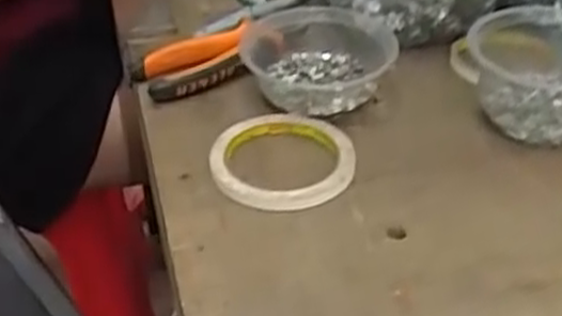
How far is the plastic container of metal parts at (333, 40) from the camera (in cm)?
64.7
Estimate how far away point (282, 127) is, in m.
0.570
